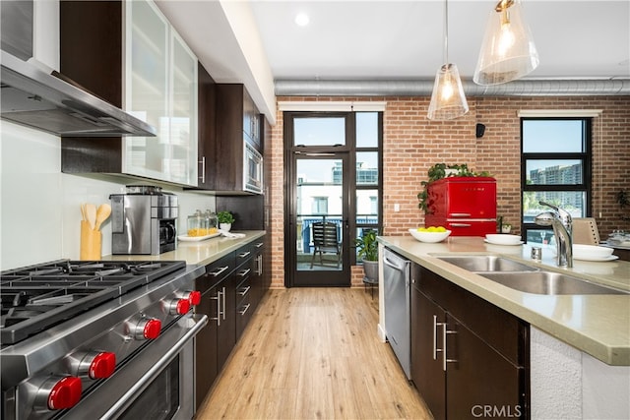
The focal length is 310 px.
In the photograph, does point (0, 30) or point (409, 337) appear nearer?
point (0, 30)

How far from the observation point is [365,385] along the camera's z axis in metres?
2.06

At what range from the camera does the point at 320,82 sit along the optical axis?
4.29 meters

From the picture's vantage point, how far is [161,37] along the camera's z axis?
1.91 metres

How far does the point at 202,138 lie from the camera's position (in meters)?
2.70

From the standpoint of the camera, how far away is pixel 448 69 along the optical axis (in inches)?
93.8

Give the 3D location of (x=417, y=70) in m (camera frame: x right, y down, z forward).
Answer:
(1.40, -1.91, 4.23)

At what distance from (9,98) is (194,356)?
129cm

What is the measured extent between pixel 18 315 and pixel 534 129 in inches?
242

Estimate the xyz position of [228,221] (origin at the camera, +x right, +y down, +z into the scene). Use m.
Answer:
(-1.00, 0.14, 3.62)

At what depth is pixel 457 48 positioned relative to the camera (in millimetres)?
3674

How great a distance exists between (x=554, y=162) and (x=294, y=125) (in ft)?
13.7

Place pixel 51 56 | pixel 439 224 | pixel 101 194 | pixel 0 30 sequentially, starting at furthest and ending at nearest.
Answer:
pixel 439 224
pixel 101 194
pixel 51 56
pixel 0 30

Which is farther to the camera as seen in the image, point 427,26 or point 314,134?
point 314,134

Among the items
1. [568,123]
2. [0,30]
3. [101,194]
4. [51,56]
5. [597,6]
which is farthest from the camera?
[568,123]

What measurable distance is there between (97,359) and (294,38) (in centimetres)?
349

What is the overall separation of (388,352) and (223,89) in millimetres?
2893

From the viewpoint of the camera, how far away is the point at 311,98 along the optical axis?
4656 millimetres

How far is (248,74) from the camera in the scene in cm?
287

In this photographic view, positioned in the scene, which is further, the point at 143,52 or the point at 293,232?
the point at 293,232

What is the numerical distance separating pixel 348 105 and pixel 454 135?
1.64m

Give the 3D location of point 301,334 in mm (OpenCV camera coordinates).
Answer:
(-123, 1157, 2873)

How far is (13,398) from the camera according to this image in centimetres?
60
